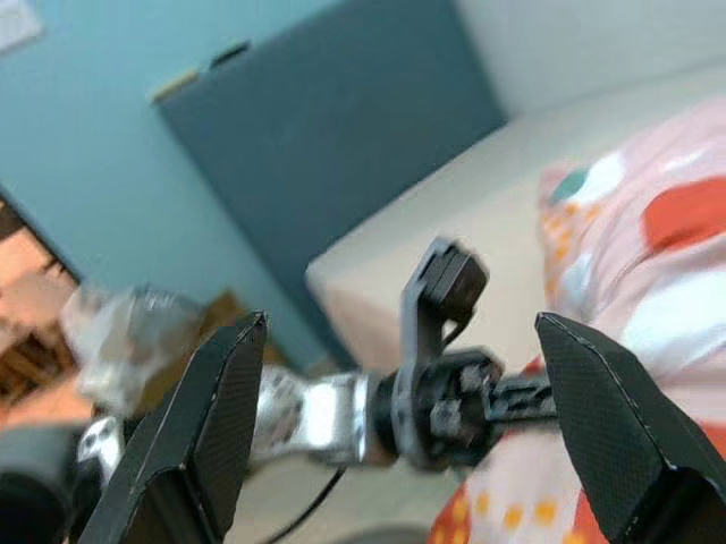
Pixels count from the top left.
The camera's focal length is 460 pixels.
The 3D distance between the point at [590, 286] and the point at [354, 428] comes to 16.8 centimetres.
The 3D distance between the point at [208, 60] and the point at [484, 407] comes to 106.9 centimetres.
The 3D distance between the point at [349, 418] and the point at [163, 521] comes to 21.6 centimetres.
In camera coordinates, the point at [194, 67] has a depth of 104.3 centimetres.
